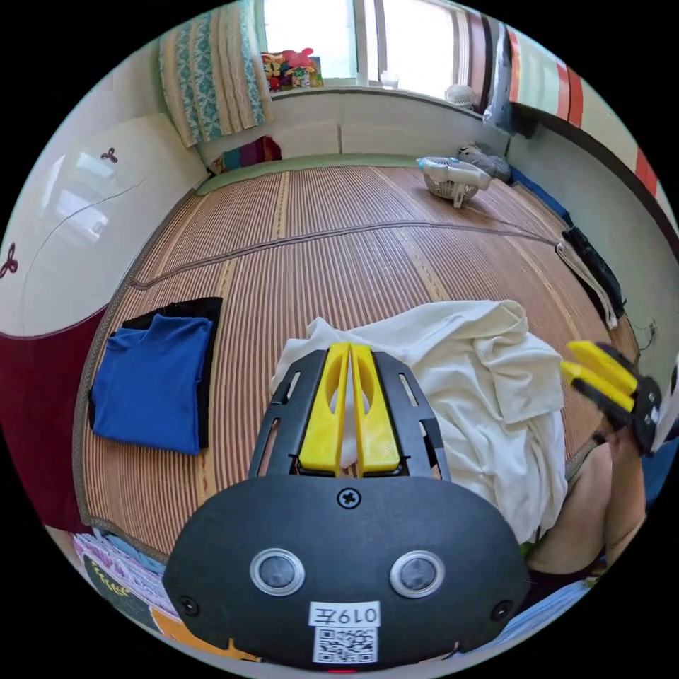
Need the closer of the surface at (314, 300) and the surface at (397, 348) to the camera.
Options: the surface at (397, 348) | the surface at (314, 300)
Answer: the surface at (397, 348)
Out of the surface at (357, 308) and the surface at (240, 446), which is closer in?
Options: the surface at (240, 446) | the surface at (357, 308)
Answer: the surface at (240, 446)
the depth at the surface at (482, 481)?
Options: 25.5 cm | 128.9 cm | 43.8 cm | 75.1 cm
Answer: 25.5 cm
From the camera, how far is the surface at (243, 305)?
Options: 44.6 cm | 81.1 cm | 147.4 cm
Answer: 44.6 cm
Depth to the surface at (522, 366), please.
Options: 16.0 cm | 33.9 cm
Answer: 33.9 cm
